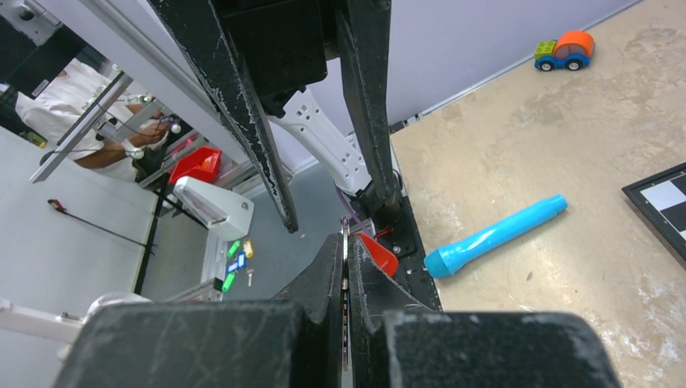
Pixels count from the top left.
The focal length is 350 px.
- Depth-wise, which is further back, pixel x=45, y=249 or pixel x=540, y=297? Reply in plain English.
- That would be pixel x=45, y=249.
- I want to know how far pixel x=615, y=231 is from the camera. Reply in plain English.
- 0.495 m or so.
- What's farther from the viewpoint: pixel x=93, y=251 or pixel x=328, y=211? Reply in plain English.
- It's pixel x=93, y=251.
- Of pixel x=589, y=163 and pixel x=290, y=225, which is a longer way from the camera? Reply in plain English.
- It's pixel x=589, y=163.
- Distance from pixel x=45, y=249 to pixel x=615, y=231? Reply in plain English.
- 2.847 m or so.
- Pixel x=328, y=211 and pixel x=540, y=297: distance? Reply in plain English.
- They're about 0.463 m apart.
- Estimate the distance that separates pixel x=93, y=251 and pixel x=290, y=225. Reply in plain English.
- Looks like 2.910 m.
